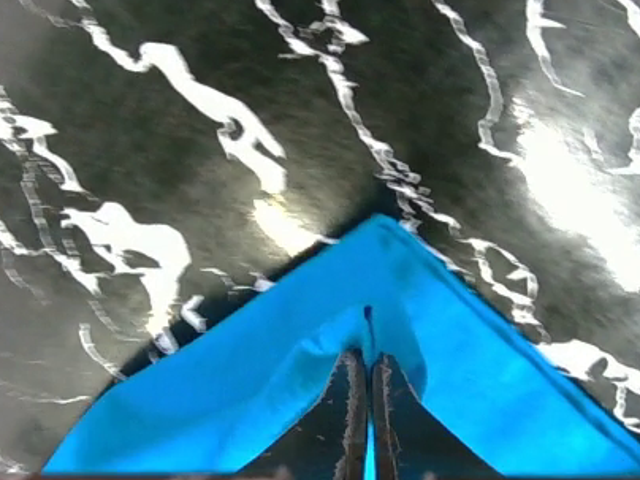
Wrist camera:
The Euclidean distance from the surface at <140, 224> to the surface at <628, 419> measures 17.2cm.
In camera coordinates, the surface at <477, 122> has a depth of 16.7cm.
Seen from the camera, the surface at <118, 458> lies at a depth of 21.9cm.
